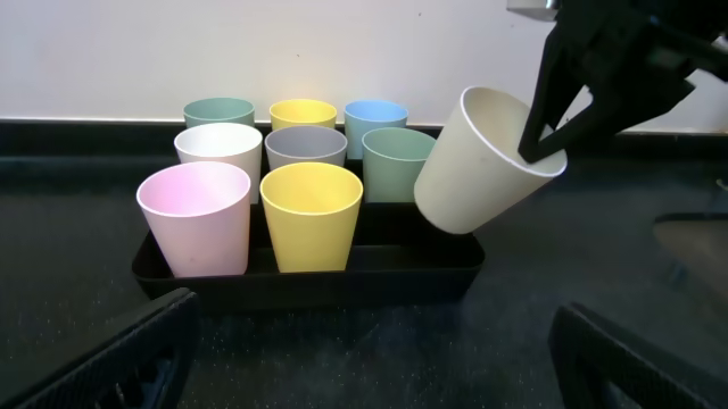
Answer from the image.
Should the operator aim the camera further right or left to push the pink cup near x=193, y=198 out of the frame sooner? right
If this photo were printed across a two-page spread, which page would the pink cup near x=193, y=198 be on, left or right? left
